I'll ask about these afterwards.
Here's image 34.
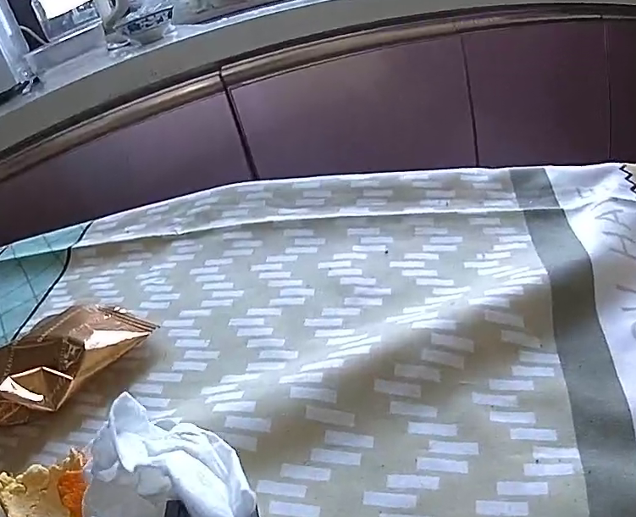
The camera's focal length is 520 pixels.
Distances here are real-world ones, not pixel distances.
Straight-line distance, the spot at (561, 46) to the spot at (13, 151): 0.813 m.
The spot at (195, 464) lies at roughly 0.108 m from the camera.
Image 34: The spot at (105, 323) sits 0.228 m from the camera.
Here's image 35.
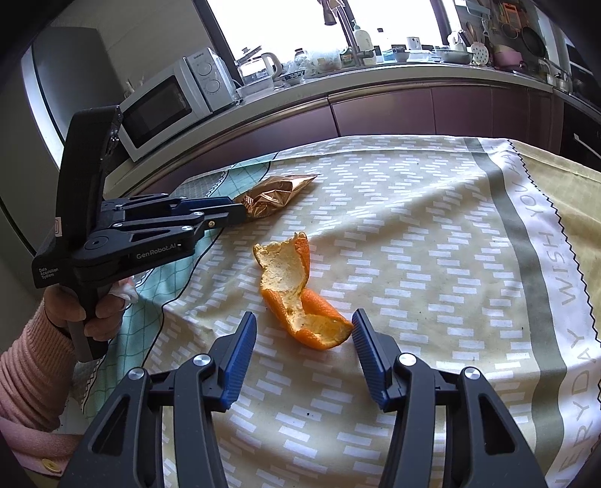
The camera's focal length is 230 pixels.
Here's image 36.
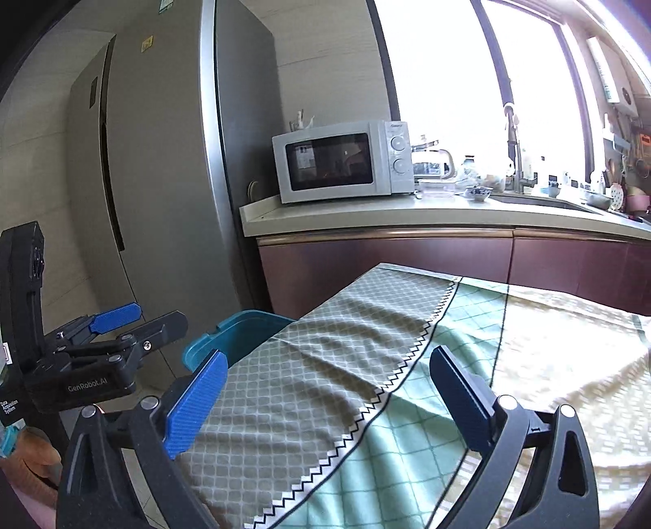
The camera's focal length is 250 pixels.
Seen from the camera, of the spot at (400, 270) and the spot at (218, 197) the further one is the spot at (218, 197).
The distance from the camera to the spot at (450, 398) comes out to 0.083 m.
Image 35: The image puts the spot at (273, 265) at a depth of 0.161 m.
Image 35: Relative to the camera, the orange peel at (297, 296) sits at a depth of 0.139 m.
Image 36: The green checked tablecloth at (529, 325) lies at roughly 0.250 m from the camera.
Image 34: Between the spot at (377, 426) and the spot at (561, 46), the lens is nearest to the spot at (377, 426).
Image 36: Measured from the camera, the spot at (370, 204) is 0.666 m away.
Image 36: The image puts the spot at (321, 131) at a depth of 0.692 m.
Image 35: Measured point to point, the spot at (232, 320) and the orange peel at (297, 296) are 0.055 m apart.
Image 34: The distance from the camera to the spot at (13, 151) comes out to 0.535 m.
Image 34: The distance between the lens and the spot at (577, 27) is 0.741 m.
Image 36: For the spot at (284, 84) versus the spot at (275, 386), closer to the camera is the spot at (275, 386).
